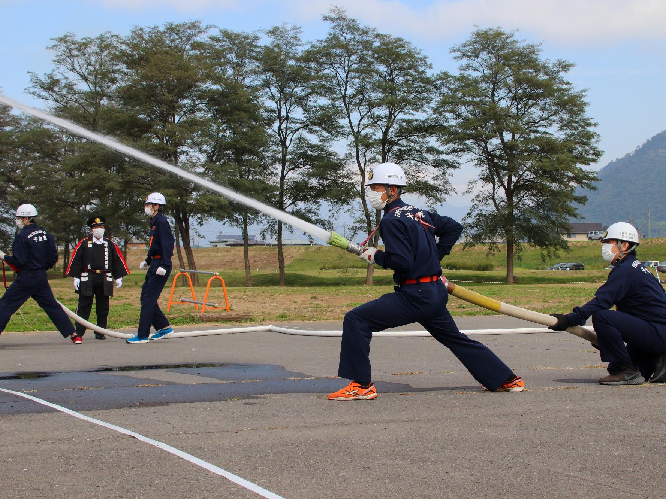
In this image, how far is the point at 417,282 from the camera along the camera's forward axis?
573cm

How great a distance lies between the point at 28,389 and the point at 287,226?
39.9 metres

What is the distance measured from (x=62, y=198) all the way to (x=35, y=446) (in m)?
39.8

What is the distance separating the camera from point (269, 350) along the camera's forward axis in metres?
9.19

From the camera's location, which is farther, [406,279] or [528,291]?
[528,291]

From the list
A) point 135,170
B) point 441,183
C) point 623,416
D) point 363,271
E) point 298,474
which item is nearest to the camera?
point 298,474

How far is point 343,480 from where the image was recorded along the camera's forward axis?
3584 millimetres

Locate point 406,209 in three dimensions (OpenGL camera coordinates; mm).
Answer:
(660, 355, -5749)

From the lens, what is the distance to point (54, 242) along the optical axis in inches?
382

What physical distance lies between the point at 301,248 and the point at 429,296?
73.9 metres

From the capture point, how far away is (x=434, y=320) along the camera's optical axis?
5.88m

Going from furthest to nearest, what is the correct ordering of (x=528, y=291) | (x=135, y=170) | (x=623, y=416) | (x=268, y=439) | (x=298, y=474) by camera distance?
(x=135, y=170)
(x=528, y=291)
(x=623, y=416)
(x=268, y=439)
(x=298, y=474)

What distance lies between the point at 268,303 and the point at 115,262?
299 inches

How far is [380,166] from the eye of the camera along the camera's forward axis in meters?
5.99

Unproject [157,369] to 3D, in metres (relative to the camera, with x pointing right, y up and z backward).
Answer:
(-2.07, -1.41, -7.52)

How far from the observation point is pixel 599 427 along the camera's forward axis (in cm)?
478

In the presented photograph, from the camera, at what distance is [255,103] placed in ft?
130

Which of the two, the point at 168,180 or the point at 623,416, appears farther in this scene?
the point at 168,180

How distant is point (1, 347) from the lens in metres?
9.44

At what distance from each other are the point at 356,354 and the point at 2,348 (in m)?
6.27

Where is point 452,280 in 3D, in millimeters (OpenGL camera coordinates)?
(7460, -1924, -40320)

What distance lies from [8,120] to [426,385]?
49514 mm

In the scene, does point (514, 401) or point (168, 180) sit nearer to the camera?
point (514, 401)
